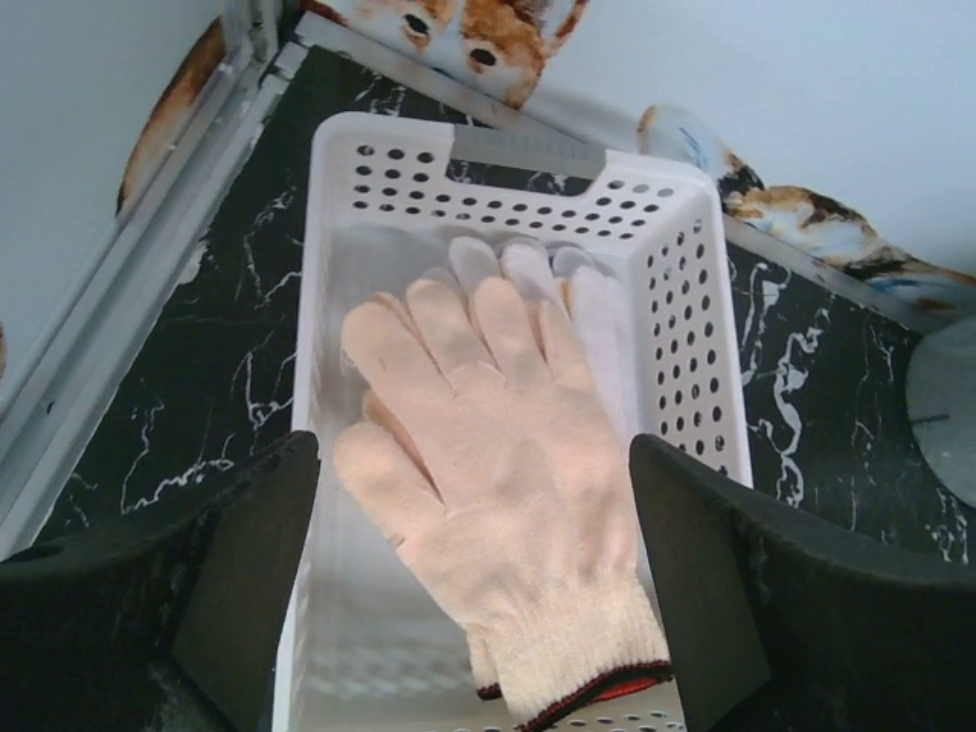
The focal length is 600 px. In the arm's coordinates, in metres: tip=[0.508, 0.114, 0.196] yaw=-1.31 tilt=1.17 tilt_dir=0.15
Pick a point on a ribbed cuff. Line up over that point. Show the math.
Ribbed cuff: pixel (587, 644)
Where the gripper would land: (398, 492)
Offset right in the image ≈ 0.086 m
Offset up in the image ≈ -0.064 m
Image right, in the arm's axes = (cos(yaw), sin(yaw)) = (cos(-1.31), sin(-1.31)) = (0.258, -0.966)
Image up, in the arm's axes = (-sin(yaw), cos(yaw)) = (0.966, 0.258)
Move = offset right × image right + offset up × image up = 0.086 × (0.258, -0.966) + (-0.064) × (0.966, 0.258) = (-0.040, -0.100) m
Target = tip + move = (0.508, 0.114) + (-0.040, -0.100) = (0.468, 0.014) m
Distance to move = √((-0.040)² + (-0.100)²) = 0.108 m
Lined up to begin with (within 0.02 m)? 0.108 ≥ 0.02, so no
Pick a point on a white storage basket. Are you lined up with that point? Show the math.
White storage basket: pixel (371, 656)
Where the gripper would land: (398, 492)
Offset right in the image ≈ -0.003 m
Offset up in the image ≈ -0.077 m
Image right, in the arm's axes = (cos(yaw), sin(yaw)) = (cos(-1.31), sin(-1.31)) = (0.258, -0.966)
Image up, in the arm's axes = (-sin(yaw), cos(yaw)) = (0.966, 0.258)
Move = offset right × image right + offset up × image up = -0.003 × (0.258, -0.966) + (-0.077) × (0.966, 0.258) = (-0.075, -0.017) m
Target = tip + move = (0.508, 0.114) + (-0.075, -0.017) = (0.433, 0.097) m
Distance to move = √((-0.075)² + (-0.017)²) = 0.077 m
Lined up (within 0.02 m)? 0.077 ≥ 0.02, so no
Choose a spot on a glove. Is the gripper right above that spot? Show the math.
Glove: pixel (504, 418)
Where the gripper would land: (398, 492)
Offset right in the image ≈ 0.048 m
Offset up in the image ≈ 0.036 m
Image right, in the arm's axes = (cos(yaw), sin(yaw)) = (cos(-1.31), sin(-1.31)) = (0.258, -0.966)
Image up, in the arm's axes = (-sin(yaw), cos(yaw)) = (0.966, 0.258)
Move = offset right × image right + offset up × image up = 0.048 × (0.258, -0.966) + 0.036 × (0.966, 0.258) = (0.047, -0.037) m
Target = tip + move = (0.508, 0.114) + (0.047, -0.037) = (0.555, 0.077) m
Distance to move = √(0.047² + (-0.037)²) = 0.060 m
Lined up (within 0.02 m)? 0.060 ≥ 0.02, so no
